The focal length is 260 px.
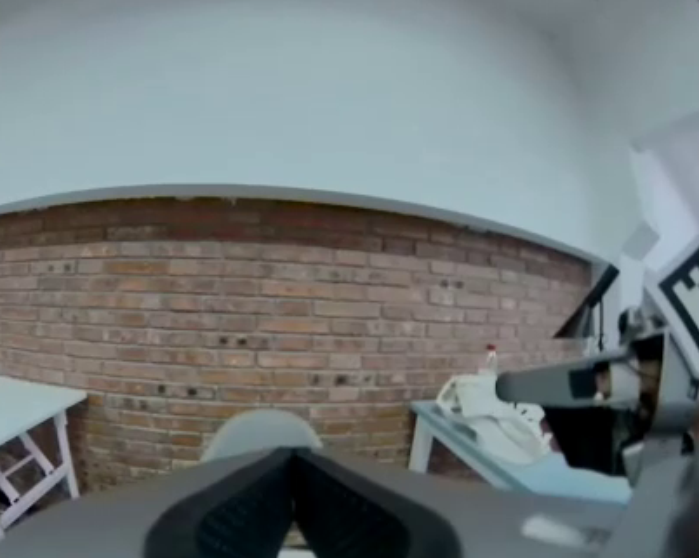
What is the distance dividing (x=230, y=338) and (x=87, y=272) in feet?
1.882

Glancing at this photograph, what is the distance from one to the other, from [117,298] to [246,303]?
1.482ft

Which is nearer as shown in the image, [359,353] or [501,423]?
[501,423]

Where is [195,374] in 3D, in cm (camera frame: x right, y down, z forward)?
(-49.0, 30.4, 70.9)

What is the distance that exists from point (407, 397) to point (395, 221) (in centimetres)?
64.1

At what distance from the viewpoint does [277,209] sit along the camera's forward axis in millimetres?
848

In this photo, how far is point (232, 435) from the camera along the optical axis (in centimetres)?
55.8

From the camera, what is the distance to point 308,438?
626 millimetres

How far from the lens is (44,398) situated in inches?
16.80

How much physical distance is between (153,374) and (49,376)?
466 millimetres

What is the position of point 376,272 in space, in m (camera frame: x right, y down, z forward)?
(0.094, -0.025, 0.932)

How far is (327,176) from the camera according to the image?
2.503 feet

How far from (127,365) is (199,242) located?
19.37 inches

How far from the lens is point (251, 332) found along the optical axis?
2.563 feet

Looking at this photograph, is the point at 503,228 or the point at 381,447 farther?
the point at 503,228

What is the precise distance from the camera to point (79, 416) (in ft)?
1.774

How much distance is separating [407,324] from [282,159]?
682 mm

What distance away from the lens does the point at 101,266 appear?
2.118 feet

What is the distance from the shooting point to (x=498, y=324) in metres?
1.091

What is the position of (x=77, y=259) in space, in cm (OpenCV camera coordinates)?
(-92.3, -11.1, 61.6)
